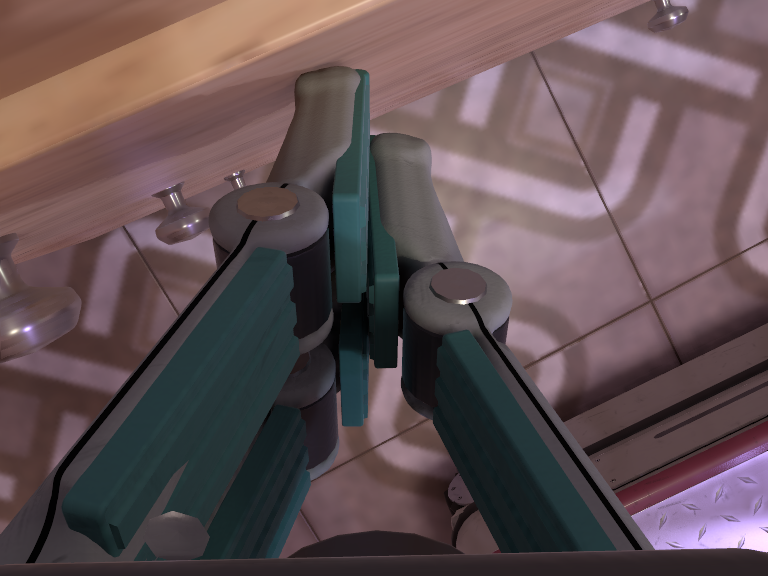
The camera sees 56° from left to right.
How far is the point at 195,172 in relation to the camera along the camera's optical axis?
273 mm

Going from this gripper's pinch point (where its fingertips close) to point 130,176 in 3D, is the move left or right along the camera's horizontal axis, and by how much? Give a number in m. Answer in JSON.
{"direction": "left", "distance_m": 0.061}

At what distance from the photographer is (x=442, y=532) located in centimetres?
91.3

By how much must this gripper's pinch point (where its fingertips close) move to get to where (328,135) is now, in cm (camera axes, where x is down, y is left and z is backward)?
(-0.9, 0.5, 2.6)

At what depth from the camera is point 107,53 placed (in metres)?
0.095

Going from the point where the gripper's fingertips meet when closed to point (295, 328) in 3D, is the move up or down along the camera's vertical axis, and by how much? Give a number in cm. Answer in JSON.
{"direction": "down", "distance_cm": 1.9}

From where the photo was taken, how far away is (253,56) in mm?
97

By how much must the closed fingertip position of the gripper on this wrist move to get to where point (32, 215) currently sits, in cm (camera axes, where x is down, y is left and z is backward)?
(-0.4, 8.3, -4.3)

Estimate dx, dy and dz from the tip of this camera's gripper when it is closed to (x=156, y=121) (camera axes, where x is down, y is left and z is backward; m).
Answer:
(-0.013, 0.032, 0.020)

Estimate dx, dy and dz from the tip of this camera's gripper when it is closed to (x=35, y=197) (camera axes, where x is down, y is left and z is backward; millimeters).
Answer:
(-5, 66, -11)

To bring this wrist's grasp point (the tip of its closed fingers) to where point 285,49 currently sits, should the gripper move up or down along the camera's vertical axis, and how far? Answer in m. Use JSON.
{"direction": "up", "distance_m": 0.019}

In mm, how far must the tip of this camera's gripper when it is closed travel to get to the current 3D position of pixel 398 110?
706

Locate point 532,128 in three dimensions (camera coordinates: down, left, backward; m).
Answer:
(-0.183, -0.170, -0.822)

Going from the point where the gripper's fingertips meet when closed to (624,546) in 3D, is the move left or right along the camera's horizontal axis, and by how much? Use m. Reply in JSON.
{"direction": "right", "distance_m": 0.026}

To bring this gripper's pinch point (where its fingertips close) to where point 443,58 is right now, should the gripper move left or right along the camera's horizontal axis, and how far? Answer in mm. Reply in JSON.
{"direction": "right", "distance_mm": 23}

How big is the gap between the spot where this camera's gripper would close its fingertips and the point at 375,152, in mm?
12

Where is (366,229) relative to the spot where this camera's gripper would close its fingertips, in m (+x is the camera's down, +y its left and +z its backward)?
(0.005, -0.001, 0.029)

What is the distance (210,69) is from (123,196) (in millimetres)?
157

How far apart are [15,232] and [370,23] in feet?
0.466

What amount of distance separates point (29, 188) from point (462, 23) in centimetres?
9.4
